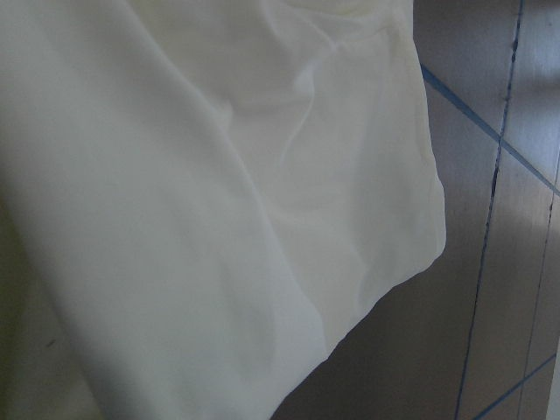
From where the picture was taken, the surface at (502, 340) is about 64.0 cm away.
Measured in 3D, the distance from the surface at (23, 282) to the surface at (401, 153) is 27.1 cm.
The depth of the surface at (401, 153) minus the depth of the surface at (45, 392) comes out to 17.4 cm.
